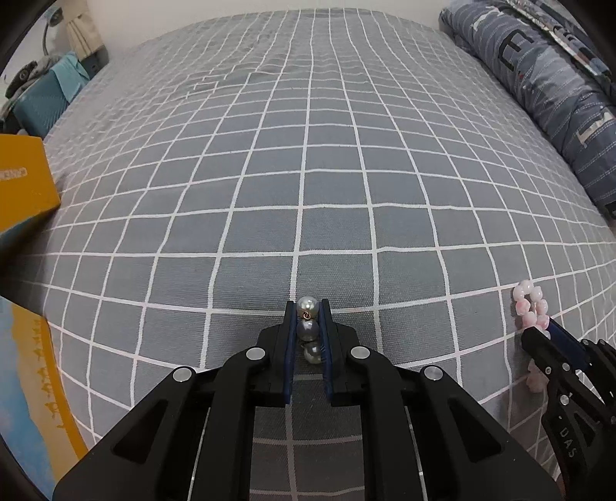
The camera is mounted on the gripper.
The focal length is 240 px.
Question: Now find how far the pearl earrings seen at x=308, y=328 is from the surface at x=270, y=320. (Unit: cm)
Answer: approximately 2.6 cm

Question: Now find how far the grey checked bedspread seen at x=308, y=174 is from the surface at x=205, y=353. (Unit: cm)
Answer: approximately 15.0 cm

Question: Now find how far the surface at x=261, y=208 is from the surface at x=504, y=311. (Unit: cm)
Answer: approximately 19.5 cm

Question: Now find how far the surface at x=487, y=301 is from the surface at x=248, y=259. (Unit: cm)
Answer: approximately 16.6 cm

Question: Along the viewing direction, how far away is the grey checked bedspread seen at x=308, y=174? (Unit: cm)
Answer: approximately 18.4 cm

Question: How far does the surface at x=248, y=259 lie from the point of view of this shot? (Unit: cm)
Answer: approximately 14.7 cm

